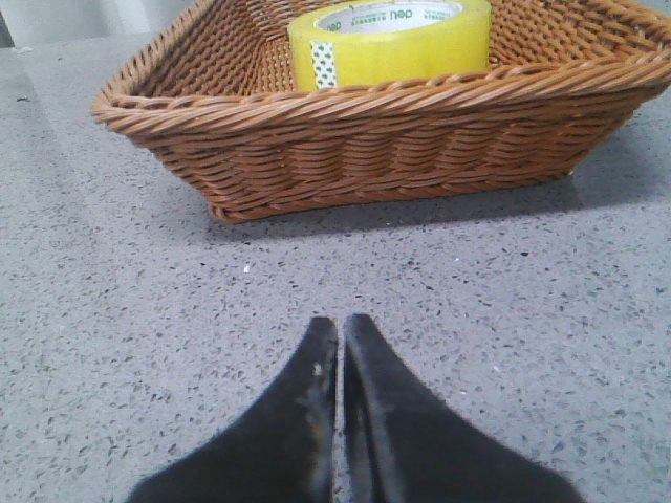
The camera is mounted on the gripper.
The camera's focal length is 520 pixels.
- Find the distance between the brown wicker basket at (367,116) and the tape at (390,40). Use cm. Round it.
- Roughly 8 cm.
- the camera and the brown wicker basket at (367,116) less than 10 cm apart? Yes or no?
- no
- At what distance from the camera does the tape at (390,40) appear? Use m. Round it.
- 0.25 m or so.
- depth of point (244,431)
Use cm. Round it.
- Somewhere near 7 cm.
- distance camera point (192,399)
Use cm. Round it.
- Looks like 17 cm.
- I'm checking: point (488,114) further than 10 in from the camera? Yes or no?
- no
